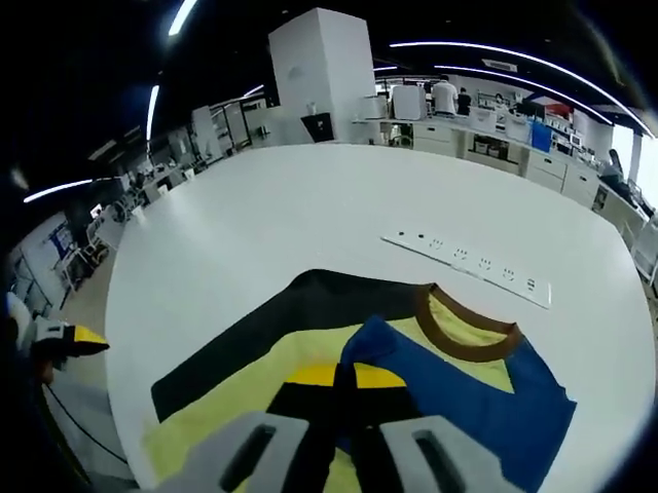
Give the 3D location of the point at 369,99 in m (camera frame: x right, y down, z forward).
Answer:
(0.323, -1.760, 1.842)

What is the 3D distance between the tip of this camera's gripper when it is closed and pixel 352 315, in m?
0.115

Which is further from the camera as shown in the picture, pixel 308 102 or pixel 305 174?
pixel 308 102

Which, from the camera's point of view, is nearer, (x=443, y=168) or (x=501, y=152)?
(x=443, y=168)

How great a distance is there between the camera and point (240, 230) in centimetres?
44.3

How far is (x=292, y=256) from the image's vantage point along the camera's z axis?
34.5cm

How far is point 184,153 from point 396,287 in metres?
6.239

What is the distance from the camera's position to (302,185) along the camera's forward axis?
22.81 inches

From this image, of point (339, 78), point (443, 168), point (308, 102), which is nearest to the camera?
point (443, 168)

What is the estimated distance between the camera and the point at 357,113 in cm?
220.1

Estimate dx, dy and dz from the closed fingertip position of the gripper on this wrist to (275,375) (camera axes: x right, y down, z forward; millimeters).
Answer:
(-76, 59, 61)

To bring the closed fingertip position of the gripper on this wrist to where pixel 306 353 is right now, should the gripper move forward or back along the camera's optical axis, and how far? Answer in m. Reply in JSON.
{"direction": "forward", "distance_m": 0.075}

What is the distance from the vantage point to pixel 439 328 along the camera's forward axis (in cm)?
21.0

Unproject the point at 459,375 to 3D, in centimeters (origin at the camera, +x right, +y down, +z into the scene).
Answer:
(10.9, 10.5, 15.6)

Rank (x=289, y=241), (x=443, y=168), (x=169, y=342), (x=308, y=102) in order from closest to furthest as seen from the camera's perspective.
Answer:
(x=169, y=342) → (x=289, y=241) → (x=443, y=168) → (x=308, y=102)

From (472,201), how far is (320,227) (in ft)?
1.119

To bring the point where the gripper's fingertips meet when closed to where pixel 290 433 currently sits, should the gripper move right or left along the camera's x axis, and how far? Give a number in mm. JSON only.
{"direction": "left", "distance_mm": 26}

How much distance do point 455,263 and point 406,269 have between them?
0.077 metres

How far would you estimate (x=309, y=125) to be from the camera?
6.771 feet

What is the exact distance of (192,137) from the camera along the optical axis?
3.970 meters

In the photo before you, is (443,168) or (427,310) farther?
(443,168)

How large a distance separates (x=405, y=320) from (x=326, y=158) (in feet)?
2.367

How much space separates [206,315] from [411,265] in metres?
0.312

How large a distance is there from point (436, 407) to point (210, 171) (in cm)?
161.0

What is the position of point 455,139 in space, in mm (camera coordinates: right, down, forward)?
(1153, -1217, 1671)

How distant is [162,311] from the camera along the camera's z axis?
28.9cm

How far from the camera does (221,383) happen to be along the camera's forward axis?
0.607 ft
